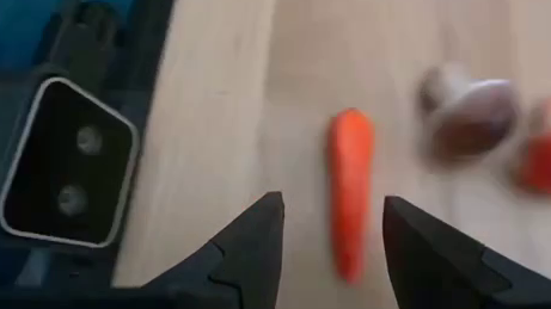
range delta point (144,87) minus the brown-capped toy mushroom located at (466,115): 4.5cm.
3D dist the brown-capped toy mushroom located at (466,115) to point (500,20): 5.8cm.
point (2,133) range from camera: 9.7cm.
depth reading for point (513,110): 11.1cm.
dist point (281,88) to point (2,133): 8.6cm.
range to point (341,67): 14.5cm.
3D distance between point (513,110) and point (341,67): 6.1cm.
